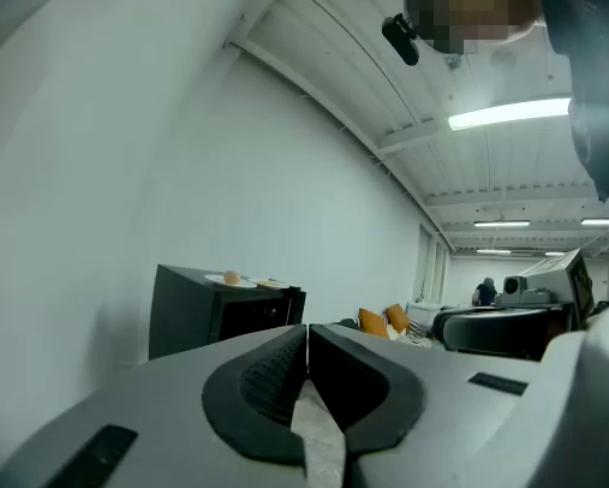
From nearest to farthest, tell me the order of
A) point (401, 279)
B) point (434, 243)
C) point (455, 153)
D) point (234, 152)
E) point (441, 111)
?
1. point (234, 152)
2. point (441, 111)
3. point (455, 153)
4. point (401, 279)
5. point (434, 243)

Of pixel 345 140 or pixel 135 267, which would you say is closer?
pixel 135 267

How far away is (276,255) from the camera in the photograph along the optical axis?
4.364 ft

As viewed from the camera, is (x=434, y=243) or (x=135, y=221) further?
(x=434, y=243)

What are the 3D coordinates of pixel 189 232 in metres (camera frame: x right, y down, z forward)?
(-0.675, -0.063, 0.959)

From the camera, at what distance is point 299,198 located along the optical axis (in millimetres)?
1452

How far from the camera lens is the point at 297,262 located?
1438 millimetres

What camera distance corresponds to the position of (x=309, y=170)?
1516 millimetres

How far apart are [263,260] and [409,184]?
2463mm

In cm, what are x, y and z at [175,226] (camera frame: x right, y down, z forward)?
(-73.4, -9.4, 90.9)

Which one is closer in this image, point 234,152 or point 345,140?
point 234,152

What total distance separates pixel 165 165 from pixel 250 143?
1.989ft

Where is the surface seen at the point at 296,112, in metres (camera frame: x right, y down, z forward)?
(-0.076, -1.203, 1.431)

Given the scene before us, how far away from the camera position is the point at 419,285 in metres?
3.254

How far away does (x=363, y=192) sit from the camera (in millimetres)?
2000

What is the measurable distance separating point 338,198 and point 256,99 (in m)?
1.154

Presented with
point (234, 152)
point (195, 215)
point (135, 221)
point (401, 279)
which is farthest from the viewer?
point (401, 279)

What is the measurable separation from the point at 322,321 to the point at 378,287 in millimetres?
985

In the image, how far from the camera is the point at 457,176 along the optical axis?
2.154m

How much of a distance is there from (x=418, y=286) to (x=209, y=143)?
153.56 inches

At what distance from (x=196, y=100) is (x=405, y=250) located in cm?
311.4

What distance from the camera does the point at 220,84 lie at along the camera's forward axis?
1.004 metres

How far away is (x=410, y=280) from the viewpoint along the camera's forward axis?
2796 millimetres
